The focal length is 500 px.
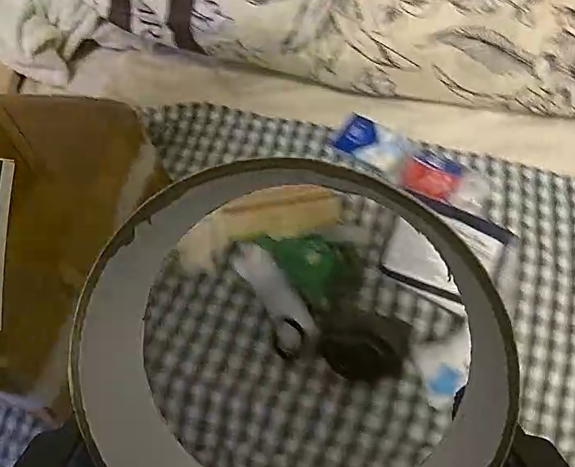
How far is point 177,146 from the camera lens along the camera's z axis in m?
0.576

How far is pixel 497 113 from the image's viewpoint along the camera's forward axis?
52.7 centimetres

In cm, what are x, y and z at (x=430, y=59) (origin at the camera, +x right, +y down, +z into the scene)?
(15.5, -19.0, 50.8)

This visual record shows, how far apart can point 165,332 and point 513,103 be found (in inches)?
17.21

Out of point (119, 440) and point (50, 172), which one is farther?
point (50, 172)

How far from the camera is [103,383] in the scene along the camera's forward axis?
9.7cm

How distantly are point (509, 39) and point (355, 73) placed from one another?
178 millimetres

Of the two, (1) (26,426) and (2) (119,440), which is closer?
(2) (119,440)

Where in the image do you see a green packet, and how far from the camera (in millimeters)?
(312, 263), 430 millimeters

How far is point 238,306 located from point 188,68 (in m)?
0.370

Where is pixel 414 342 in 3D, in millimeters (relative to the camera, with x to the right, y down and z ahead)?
(106, 91, 406)

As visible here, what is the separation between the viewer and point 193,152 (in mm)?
567

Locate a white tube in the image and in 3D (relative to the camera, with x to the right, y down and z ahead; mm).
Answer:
(280, 305), at (-6, 62, 431)

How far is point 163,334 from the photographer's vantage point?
442 mm

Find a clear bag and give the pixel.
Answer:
(420,256)

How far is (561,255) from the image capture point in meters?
0.425

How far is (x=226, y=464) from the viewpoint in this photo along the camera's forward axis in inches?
14.56

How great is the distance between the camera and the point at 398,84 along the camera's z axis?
0.543 metres

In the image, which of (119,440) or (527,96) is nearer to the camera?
(119,440)

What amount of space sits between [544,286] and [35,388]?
43.4cm

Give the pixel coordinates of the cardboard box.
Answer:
(67,223)
